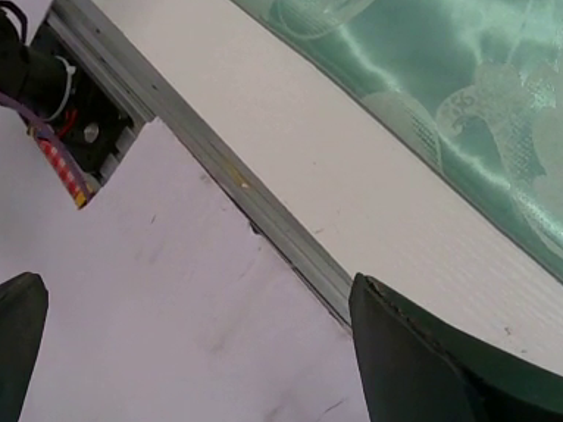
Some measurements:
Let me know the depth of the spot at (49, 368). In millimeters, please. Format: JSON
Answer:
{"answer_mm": 526}
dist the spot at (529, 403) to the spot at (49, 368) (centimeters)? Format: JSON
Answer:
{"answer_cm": 53.5}
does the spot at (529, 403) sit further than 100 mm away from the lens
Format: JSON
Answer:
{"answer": false}
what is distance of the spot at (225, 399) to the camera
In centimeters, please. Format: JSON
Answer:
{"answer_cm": 40.4}
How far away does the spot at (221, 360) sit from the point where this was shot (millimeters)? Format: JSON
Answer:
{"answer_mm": 410}
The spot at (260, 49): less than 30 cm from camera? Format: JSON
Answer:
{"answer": false}
